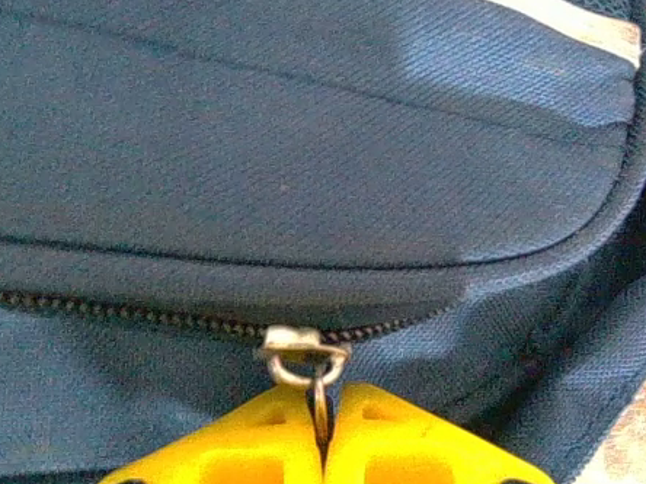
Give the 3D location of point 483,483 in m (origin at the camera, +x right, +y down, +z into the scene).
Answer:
(0.018, 0.027, 0.065)

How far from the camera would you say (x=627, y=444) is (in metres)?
0.199

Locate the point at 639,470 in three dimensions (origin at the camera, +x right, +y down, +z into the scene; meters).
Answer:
(0.108, 0.078, 0.198)

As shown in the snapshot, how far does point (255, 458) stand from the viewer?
7.4 centimetres

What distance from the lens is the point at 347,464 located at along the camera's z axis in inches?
2.72

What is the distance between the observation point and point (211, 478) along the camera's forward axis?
0.072 metres

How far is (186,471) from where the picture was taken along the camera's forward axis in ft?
0.225

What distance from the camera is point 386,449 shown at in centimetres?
7.4

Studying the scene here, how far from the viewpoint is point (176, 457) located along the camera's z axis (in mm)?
71

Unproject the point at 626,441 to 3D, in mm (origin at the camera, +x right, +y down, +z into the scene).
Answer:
(104, 68, 199)

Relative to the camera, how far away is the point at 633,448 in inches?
7.83

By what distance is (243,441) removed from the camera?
75 mm
